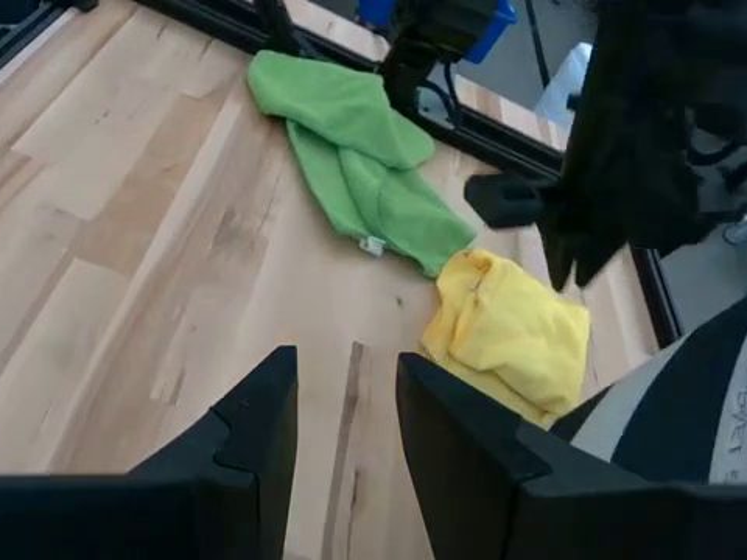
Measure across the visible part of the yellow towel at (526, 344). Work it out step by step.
Actual span ≈ 14.8 cm
Edges: (440, 291), (583, 379)
Apparent span = √((583 − 440)² + (379 − 291)²) = 168 px
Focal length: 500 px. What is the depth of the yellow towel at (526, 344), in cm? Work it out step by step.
Depth = focal length × actual span ÷ apparent span = 500 × 14.8 ÷ 168 = 44.0 cm
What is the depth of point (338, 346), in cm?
40.3
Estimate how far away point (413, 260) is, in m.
0.487
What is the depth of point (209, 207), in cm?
43.4
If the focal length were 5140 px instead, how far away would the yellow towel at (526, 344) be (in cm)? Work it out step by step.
Depth = focal length × actual span ÷ apparent span = 5140 × 14.8 ÷ 168 = 452.8 cm
